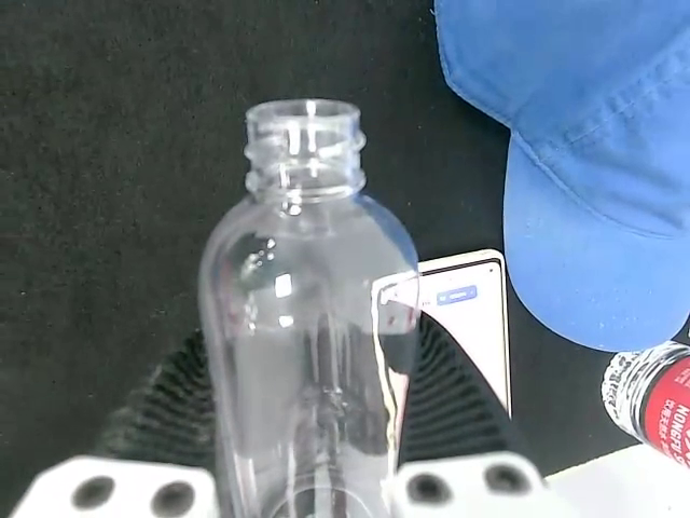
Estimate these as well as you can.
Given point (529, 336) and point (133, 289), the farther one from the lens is point (529, 336).
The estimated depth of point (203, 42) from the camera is 8.0 inches.
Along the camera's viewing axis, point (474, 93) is 8.6 inches out.
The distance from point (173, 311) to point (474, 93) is 6.6 inches.
